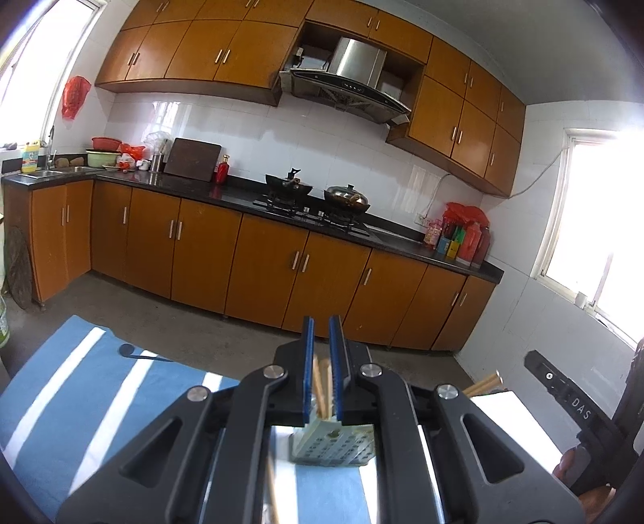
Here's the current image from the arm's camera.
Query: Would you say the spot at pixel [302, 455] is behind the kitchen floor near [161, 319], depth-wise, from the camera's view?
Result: No.
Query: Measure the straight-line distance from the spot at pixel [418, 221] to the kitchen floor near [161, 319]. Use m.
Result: 2.113 meters.
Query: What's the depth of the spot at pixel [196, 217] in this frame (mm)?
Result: 1256 millimeters.
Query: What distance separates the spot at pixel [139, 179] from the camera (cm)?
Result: 122.1 centimeters.
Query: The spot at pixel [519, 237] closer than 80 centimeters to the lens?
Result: No.
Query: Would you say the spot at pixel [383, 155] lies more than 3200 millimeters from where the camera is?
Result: No.
